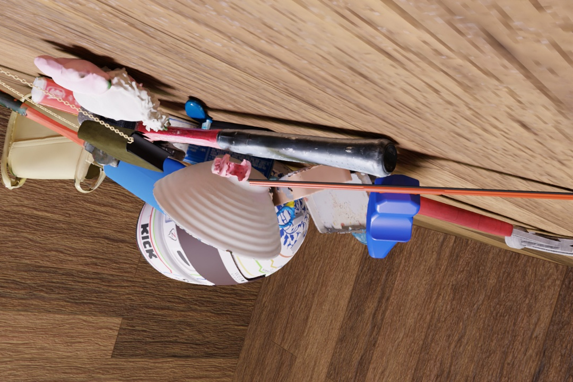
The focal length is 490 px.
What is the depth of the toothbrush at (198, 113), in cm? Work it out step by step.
Edge pixels: (186, 101), (211, 124)
True size parallel to the image plane ~ 3.6 cm
Size in the image = sqrt((211 - 186)**2 + (124 - 101)**2) = 34 px
Depth = focal length * true size / size in the image = 490 * 3.6 / 34 = 51.9 cm
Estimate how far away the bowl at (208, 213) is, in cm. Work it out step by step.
Edge pixels: (160, 207), (275, 207)
True size parallel to the image plane ~ 14.1 cm
Size in the image = 275 - 160 = 115 px
Depth = focal length * true size / size in the image = 490 * 14.1 / 115 = 60.1 cm
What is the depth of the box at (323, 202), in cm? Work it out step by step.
Edge pixels: (273, 196), (368, 196)
True size parallel to the image plane ~ 12.4 cm
Size in the image = 368 - 273 = 95 px
Depth = focal length * true size / size in the image = 490 * 12.4 / 95 = 64.0 cm
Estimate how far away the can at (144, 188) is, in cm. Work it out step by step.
Edge pixels: (104, 170), (184, 166)
True size parallel to the image plane ~ 12.3 cm
Size in the image = sqrt((184 - 104)**2 + (170 - 166)**2) = 80 px
Depth = focal length * true size / size in the image = 490 * 12.3 / 80 = 75.3 cm
